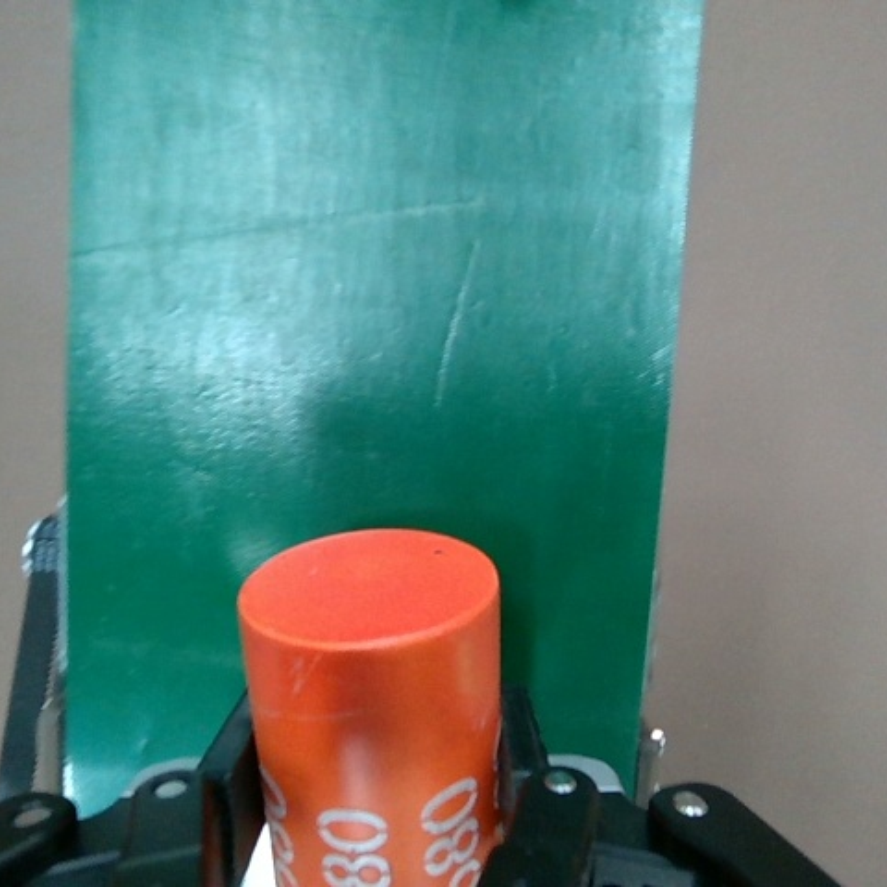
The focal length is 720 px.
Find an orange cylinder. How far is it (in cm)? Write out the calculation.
Position in the image: (372, 627)
Opposite edges: (252, 710), (499, 706)
Size in pixels = √((499 - 252)² + (710 - 706)²) = 247 px
Physical size ≈ 4.2 cm
Depth = focal length × physical size / size in pixels = 720 × 4.2 / 247 = 12.2 cm
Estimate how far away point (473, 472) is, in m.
0.175
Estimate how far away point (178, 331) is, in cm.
17.0
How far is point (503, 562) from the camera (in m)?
0.177
